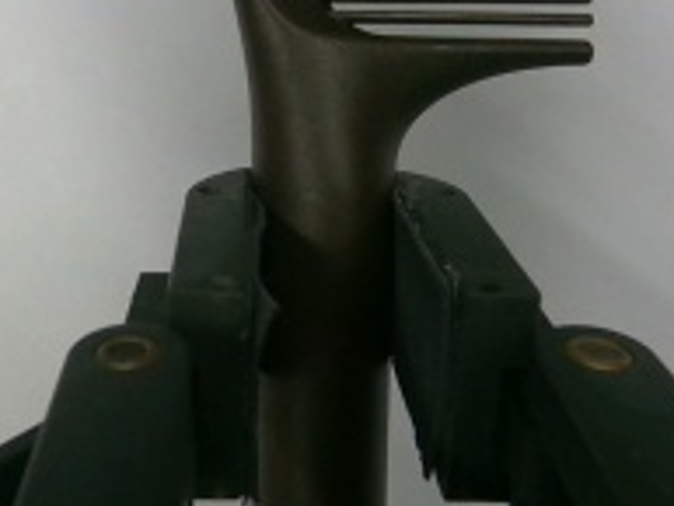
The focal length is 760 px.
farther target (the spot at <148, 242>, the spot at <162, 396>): the spot at <148, 242>
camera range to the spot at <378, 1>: 7.6 centimeters
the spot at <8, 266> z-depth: 14.9 centimeters
